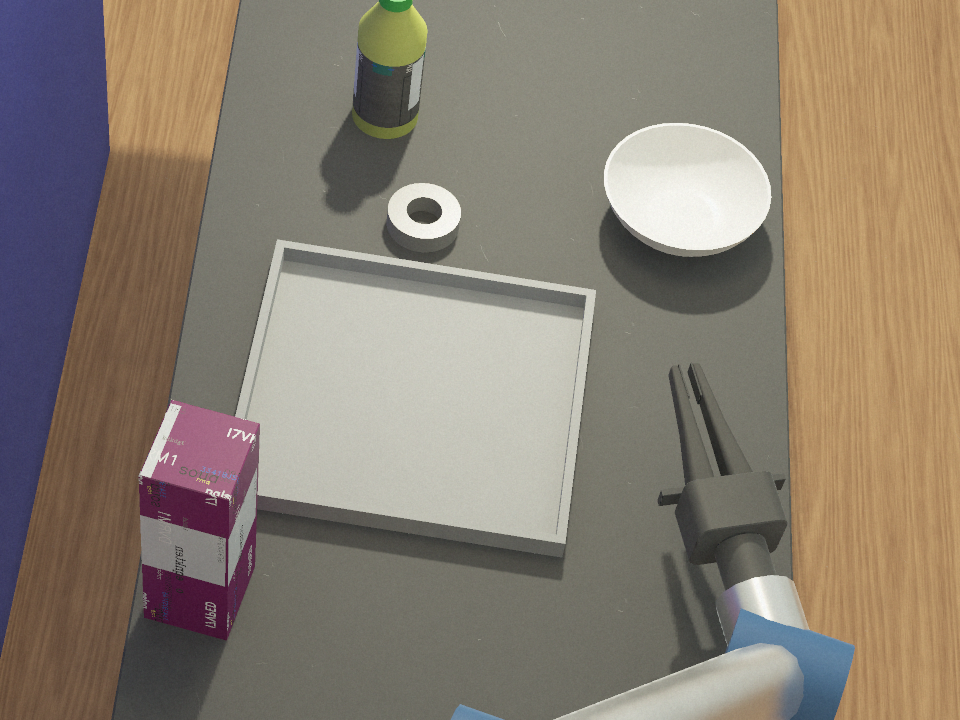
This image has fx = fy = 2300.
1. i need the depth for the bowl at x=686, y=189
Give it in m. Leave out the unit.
2.12
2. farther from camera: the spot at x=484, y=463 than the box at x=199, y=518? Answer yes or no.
yes
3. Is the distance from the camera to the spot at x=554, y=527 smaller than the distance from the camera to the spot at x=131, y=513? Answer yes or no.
yes
